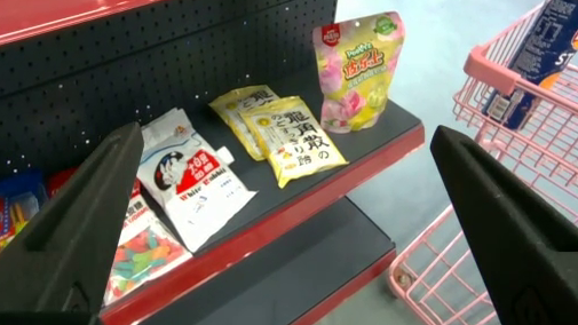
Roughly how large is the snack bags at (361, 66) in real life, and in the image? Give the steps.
Actual size ≈ 20.4 cm
Edge pixels: (357, 17), (367, 128)
Size in pixels = √((367 - 357)² + (128 - 17)²) = 111 px
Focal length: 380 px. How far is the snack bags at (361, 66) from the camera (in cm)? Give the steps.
Depth = focal length × actual size / size in pixels = 380 × 20.4 / 111 = 69.8 cm
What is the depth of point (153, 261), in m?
0.53
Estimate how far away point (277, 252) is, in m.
0.94
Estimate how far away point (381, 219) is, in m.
1.13
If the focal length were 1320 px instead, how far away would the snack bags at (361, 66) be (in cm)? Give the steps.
Depth = focal length × actual size / size in pixels = 1320 × 20.4 / 111 = 242.6 cm
